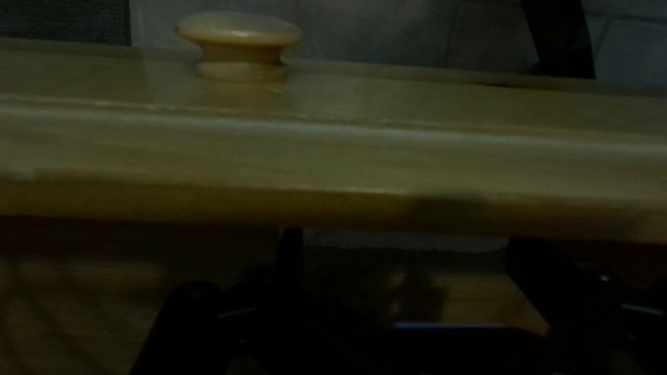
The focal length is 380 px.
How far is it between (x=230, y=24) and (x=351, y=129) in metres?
0.062

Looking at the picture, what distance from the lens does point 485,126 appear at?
112 millimetres

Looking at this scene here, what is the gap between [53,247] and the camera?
0.811 feet

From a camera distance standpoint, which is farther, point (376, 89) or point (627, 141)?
point (376, 89)

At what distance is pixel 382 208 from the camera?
86mm

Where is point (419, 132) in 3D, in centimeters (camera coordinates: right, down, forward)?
(2.3, -1.6, 10.5)

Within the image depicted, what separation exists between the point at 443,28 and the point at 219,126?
75.7 centimetres

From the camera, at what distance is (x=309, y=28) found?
2.463 feet

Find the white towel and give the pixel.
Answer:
(406, 241)

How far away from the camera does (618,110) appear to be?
5.70 inches

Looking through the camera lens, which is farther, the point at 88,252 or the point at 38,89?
the point at 88,252

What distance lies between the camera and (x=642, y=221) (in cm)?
9.2

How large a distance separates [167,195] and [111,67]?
84 mm

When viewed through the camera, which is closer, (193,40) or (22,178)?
(22,178)

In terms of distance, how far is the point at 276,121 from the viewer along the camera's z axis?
10.3cm

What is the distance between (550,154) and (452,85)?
0.068 m

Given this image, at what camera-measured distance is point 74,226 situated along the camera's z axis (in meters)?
0.242

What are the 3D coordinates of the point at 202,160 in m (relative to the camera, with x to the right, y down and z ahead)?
(-0.031, -0.007, 0.088)
